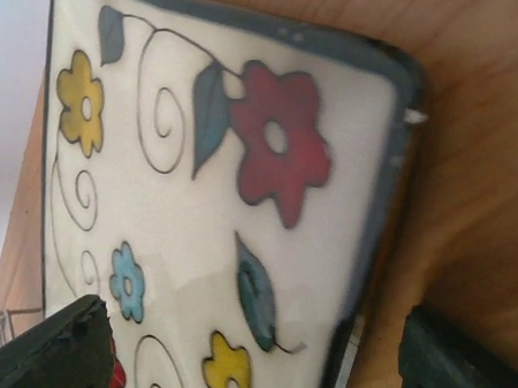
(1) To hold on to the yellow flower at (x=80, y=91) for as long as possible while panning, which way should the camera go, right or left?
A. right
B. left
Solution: B
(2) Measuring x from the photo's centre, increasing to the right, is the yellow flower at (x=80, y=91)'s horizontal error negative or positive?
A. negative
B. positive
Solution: A
